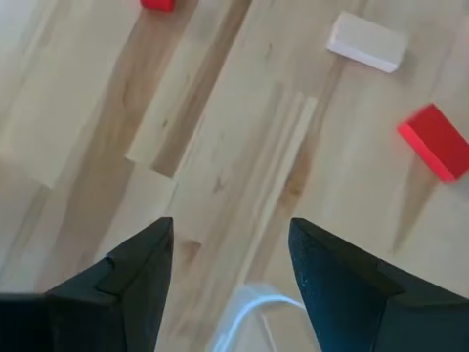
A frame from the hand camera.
The physical width of the red block at (x=438, y=144) comes out to 34mm.
The z-distance from the camera to the plain wood block at (x=365, y=43) is 265mm.
The plain wood block at (x=365, y=43) is approximately 33mm in width.
The true length of the plain wood block at (x=365, y=43), not its pixel size, is 63mm.
End to end, the red block at (x=438, y=144) spans about 62mm.
Looking through the camera, the red block at (x=438, y=144) is about 255mm away.
